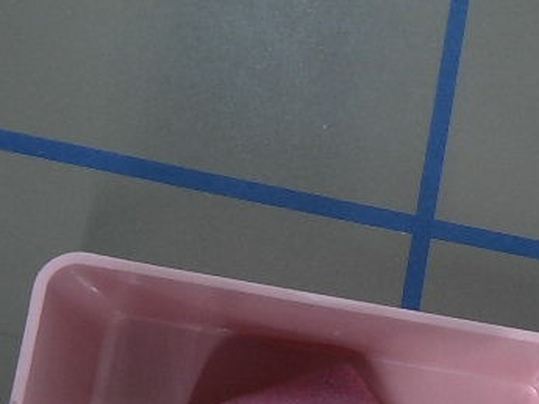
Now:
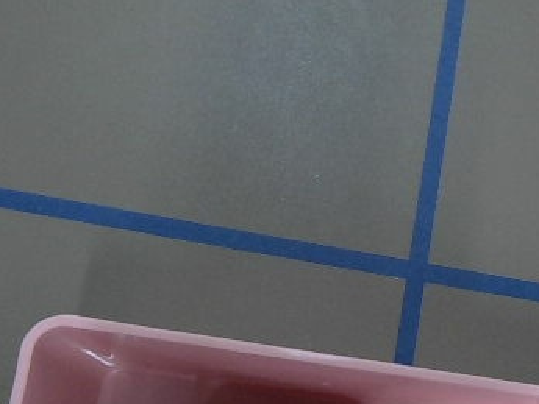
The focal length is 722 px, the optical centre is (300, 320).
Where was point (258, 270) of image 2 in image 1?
[264, 221]
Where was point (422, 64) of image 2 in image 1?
[433, 16]
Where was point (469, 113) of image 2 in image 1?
[479, 67]
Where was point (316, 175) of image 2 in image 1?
[324, 126]
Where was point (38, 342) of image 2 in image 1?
[51, 279]
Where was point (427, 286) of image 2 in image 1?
[433, 241]
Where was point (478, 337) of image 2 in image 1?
[483, 294]
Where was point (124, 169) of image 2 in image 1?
[128, 114]
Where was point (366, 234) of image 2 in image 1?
[373, 188]
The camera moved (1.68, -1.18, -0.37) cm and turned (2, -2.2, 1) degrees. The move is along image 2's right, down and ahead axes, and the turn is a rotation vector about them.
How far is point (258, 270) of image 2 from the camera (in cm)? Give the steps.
Same point in image 1: (264, 221)
Lens distortion: small
Without the rotation = (264, 221) rotated by (-2, 2.2, -1) degrees = (290, 247)
Shift in x = 290 − 258 = 32 px
Pixels from centre = 290 − 300 = -10 px
Depth = (focal length × move right − pixels from centre × move ahead) ÷ shift = (722 × 1.68 − (-10) × (-0.37)) ÷ 32 = (1212.96 − 3.7) ÷ 32 = 1209.26 ÷ 32 = 37.8 cm
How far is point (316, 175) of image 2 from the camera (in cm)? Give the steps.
Same point in image 1: (324, 126)
Lens distortion: small
Without the rotation = (324, 126) rotated by (-2, 2.2, -1) degrees = (348, 152)
Shift in x = 348 − 316 = 32 px
Pixels from centre = 348 − 300 = 48 px
Depth = (focal length × move right − pixels from centre × move ahead) ÷ shift = (722 × 1.68 − 48 × (-0.37)) ÷ 32 = (1212.96 − (-17.76)) ÷ 32 = 1230.72 ÷ 32 = 38.5 cm
